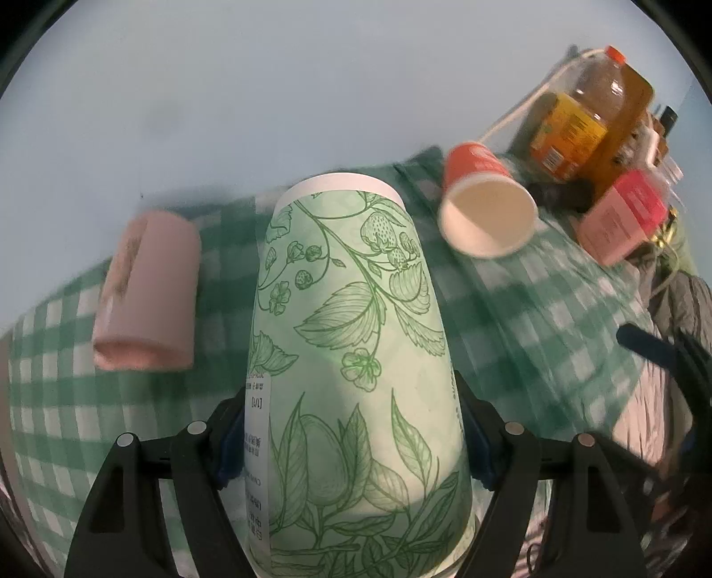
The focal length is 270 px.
farthest of point (x=269, y=212) and point (x=299, y=351)	Point (x=269, y=212).
point (x=157, y=284) → point (x=299, y=351) length	5 in.
depth to point (x=255, y=83)	6 in.
which farther point (x=157, y=284) vs point (x=364, y=270)	Point (x=157, y=284).
3D distance between point (x=551, y=148) and point (x=269, y=212)	15 in.
point (x=217, y=212) camera range	9 in.
